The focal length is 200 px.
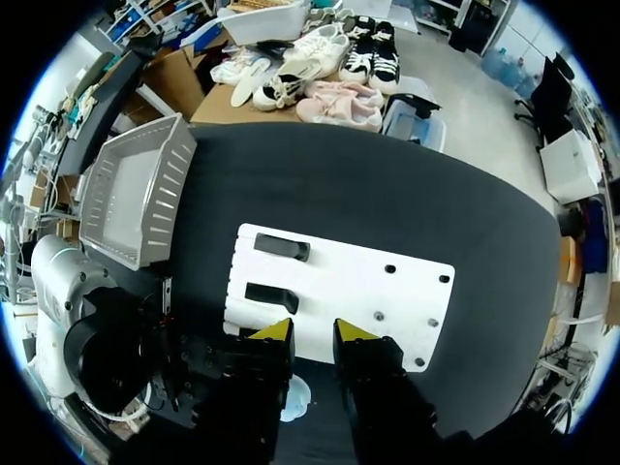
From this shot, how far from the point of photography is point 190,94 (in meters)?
0.871

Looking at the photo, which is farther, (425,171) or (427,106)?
(427,106)

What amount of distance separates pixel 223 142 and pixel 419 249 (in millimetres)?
344

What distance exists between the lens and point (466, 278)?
235 millimetres

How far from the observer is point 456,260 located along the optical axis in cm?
23.9

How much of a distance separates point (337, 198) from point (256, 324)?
0.653 ft

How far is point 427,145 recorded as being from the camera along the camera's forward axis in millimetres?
819

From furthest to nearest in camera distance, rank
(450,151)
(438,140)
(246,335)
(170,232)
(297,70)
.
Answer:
1. (450,151)
2. (438,140)
3. (297,70)
4. (170,232)
5. (246,335)

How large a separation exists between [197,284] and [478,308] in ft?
1.424

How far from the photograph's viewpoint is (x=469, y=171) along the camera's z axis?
0.808 ft

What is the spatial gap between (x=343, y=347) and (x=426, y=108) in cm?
115.8

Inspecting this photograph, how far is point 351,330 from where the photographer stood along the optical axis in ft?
0.313

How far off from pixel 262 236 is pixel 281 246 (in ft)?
0.084

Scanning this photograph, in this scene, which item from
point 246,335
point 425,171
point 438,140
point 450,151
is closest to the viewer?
point 246,335

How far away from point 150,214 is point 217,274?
13.5 cm

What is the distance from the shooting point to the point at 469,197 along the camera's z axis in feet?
0.799

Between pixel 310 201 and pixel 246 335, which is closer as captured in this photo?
pixel 246 335

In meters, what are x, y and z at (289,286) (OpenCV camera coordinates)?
(-0.031, 0.054, 0.250)

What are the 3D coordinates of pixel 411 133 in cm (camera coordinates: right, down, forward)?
(49.2, -56.1, 84.8)

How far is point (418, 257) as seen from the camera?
0.245 metres

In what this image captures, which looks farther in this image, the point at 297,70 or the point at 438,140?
the point at 438,140

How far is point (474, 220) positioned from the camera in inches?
9.45

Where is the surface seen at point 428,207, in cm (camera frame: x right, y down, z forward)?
(15.8, -4.9, 24.9)
